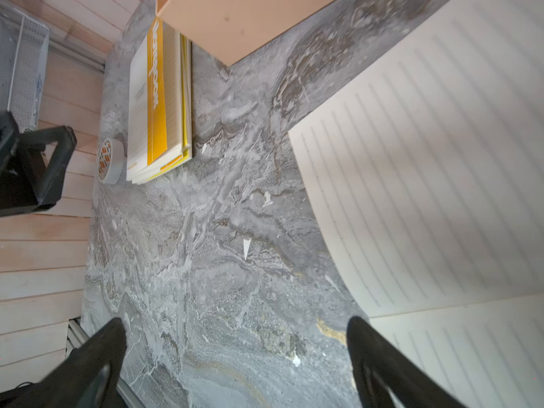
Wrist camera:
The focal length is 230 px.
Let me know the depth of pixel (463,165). 14.3 centimeters
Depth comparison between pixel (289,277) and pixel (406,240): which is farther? pixel (289,277)
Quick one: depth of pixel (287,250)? 20.1 centimeters
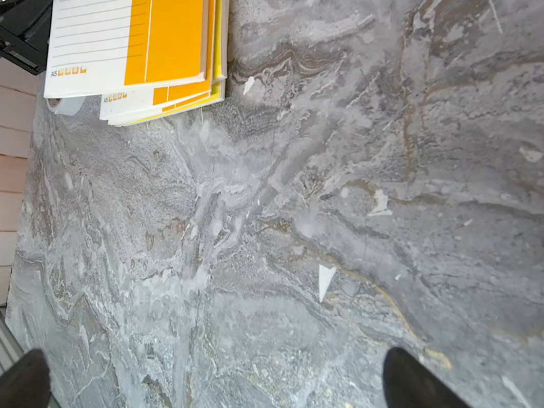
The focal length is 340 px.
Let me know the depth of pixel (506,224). 15.9 centimeters
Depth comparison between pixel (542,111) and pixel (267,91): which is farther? pixel (267,91)
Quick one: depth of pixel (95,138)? 38.3 centimeters
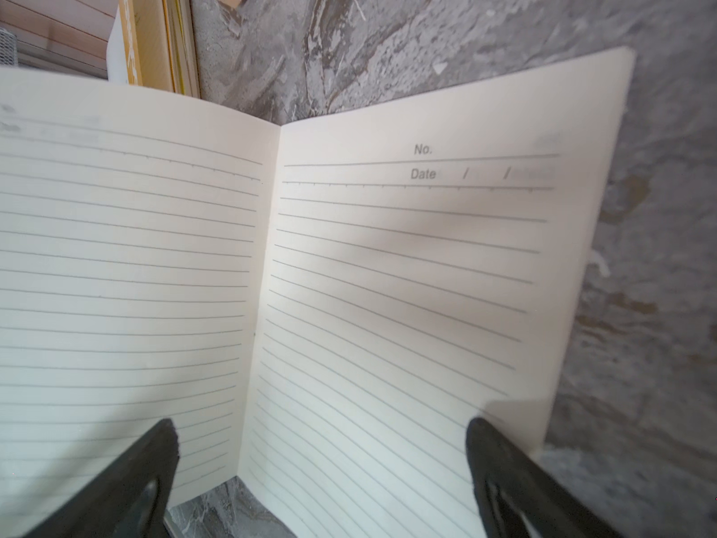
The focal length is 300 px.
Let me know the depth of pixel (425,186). 11.3 centimeters
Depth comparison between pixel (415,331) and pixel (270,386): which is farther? pixel (270,386)
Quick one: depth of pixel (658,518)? 7.8 centimeters
